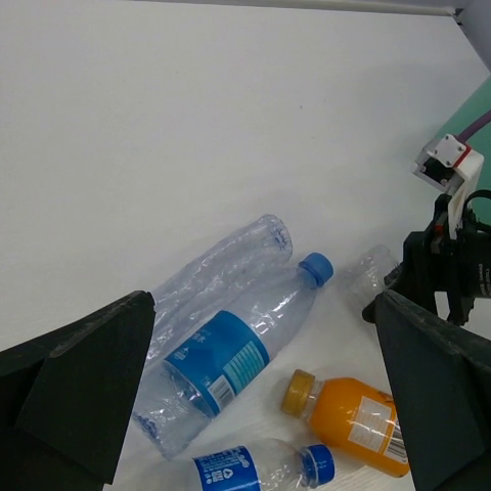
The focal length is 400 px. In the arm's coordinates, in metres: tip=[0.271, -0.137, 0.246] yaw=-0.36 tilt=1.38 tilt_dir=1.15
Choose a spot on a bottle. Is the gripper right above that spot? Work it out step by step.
Bottle: pixel (351, 416)
Spot straight below the gripper: (194, 378)
Error right in the image ≈ 0.131 m
Error up in the image ≈ -0.023 m
Image right, in the arm's axes = (cos(yaw), sin(yaw)) = (cos(-0.36), sin(-0.36)) = (0.936, -0.352)
Image up, in the arm's axes = (-sin(yaw), cos(yaw)) = (0.352, 0.936)
Move = error right × image right + error up × image up = 0.131 × (0.936, -0.352) + (-0.023) × (0.352, 0.936) = (0.115, -0.068) m
New position = tip + move = (0.271, -0.137) + (0.115, -0.068) = (0.386, -0.205) m
Distance to move = √(0.115² + (-0.068)²) = 0.134 m
Lined up (within 0.02 m)? 0.134 ≥ 0.02, so no
